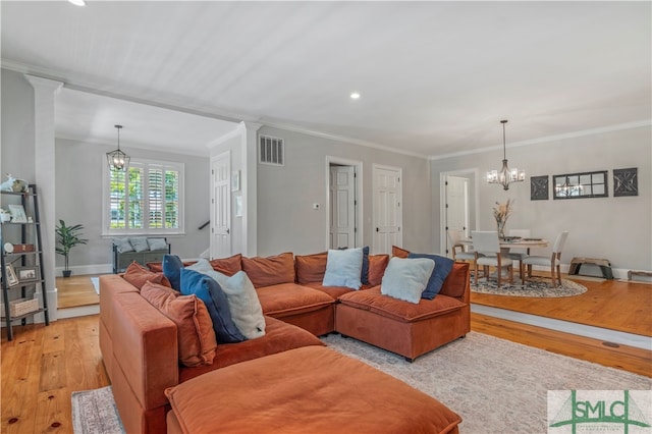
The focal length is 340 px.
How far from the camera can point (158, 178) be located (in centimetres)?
732

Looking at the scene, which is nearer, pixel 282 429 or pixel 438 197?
pixel 282 429

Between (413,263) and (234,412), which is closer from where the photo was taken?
(234,412)

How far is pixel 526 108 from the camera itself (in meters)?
4.70

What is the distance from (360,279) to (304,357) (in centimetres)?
202

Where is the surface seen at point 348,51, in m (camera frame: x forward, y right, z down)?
(3.11, 0.21, -1.53)

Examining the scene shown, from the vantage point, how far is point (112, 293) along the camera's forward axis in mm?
2229

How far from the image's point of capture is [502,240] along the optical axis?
525 centimetres

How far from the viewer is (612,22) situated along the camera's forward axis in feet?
8.87

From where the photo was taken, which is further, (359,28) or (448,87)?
(448,87)

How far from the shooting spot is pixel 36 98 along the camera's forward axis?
3.61 m

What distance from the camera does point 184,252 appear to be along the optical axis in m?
7.66

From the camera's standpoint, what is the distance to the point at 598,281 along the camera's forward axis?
5434mm

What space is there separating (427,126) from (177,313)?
5005 mm

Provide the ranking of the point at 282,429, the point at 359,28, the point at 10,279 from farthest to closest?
the point at 10,279 → the point at 359,28 → the point at 282,429

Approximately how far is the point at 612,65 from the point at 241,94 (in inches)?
159

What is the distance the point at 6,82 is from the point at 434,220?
760 centimetres

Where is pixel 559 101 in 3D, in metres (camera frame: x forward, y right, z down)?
(4.43, 3.08, -1.52)

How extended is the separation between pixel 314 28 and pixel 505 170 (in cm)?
416

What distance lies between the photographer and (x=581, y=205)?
6.08 meters

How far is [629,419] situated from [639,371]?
0.83 metres

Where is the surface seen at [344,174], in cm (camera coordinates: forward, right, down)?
(665, 37, -84)

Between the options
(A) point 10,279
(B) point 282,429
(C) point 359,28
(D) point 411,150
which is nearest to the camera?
(B) point 282,429
